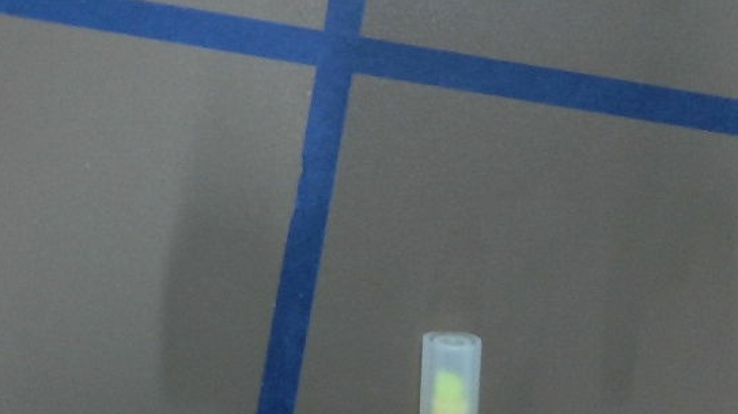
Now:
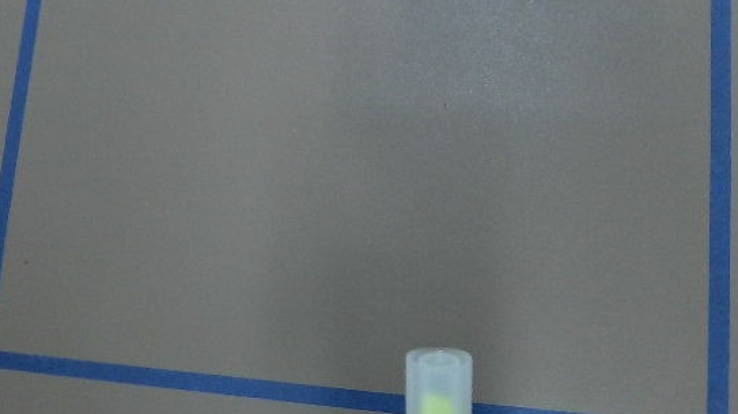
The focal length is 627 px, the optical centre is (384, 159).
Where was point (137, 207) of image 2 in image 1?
out of view
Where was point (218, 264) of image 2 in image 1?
out of view
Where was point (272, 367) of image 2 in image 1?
out of view
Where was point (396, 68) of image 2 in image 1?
out of view
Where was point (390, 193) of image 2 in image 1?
out of view
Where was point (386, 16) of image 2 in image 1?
out of view
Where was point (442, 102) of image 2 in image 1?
out of view
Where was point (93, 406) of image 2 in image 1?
out of view
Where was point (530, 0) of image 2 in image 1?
out of view
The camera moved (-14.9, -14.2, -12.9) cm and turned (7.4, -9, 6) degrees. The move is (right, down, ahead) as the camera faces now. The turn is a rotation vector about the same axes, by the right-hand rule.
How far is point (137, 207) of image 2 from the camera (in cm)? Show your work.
Match in image 1: out of view, so can't triangulate
Depth by eye ≈ 36.2 cm
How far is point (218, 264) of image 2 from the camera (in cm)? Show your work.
Match in image 1: out of view, so can't triangulate
Depth by eye ≈ 35.2 cm
